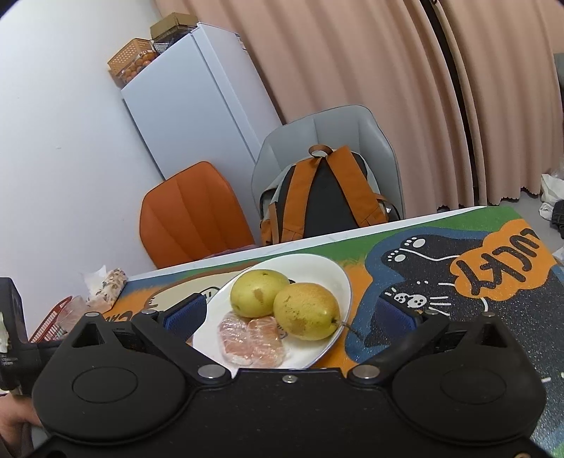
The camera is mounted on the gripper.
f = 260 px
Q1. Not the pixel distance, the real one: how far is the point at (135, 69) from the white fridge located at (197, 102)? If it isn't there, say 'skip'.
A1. Roughly 16.3 inches

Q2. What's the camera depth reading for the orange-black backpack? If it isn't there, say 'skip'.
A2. Roughly 26.6 inches

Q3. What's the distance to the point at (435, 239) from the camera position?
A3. Roughly 13.1 inches

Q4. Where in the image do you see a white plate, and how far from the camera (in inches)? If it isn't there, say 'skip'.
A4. (338, 278), 11.9 inches

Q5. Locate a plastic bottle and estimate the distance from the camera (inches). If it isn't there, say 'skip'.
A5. skip

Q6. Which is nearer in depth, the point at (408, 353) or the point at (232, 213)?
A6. The point at (408, 353)

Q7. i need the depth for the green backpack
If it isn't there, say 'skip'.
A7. skip

